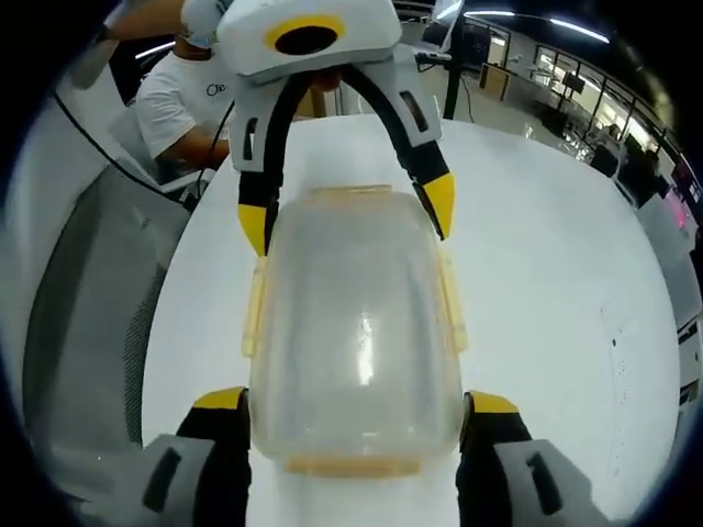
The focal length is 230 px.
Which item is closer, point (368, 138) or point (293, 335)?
point (293, 335)

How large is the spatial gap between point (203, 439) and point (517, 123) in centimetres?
392.3

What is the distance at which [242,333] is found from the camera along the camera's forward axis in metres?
0.19

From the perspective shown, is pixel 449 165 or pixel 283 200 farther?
pixel 449 165

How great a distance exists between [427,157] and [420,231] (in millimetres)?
56

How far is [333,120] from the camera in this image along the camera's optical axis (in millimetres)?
392

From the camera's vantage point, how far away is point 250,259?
0.758 feet

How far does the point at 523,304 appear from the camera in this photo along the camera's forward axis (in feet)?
0.62

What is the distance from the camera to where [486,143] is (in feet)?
1.12

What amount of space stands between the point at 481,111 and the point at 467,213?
328.7cm

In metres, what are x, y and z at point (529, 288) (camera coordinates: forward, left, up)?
(0.196, -0.192, -0.009)

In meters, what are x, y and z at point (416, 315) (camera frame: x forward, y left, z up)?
(0.132, -0.038, -0.021)

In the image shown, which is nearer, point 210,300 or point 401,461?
point 401,461

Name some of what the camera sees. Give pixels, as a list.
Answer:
- grey chair (93, 318)
- white shirt (181, 99)

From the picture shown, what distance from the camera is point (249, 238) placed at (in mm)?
152

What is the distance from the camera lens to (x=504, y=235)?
9.07 inches

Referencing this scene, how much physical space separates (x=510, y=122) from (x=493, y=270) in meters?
3.50

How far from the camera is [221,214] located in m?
0.27
